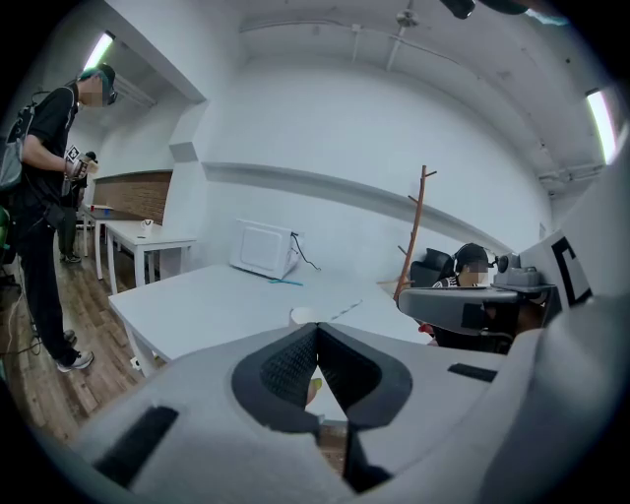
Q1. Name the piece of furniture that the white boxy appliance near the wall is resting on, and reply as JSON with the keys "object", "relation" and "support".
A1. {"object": "white boxy appliance", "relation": "on", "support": "white table"}

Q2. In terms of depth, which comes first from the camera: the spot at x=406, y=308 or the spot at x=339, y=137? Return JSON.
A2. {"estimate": "spot at x=406, y=308"}

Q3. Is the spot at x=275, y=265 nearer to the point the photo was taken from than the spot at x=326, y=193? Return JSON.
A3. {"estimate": true}

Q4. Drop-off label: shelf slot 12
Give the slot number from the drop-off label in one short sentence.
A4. The drop-off label gives slot 12.

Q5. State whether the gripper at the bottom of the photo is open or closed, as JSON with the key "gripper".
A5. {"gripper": "closed"}

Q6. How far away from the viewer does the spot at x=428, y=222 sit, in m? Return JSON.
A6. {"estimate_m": 1.163}

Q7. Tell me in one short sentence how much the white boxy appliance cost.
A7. The photo doesn't show what the appliance cost, so I can't tell.

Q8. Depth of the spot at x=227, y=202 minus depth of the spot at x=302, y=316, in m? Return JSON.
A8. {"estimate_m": 0.970}

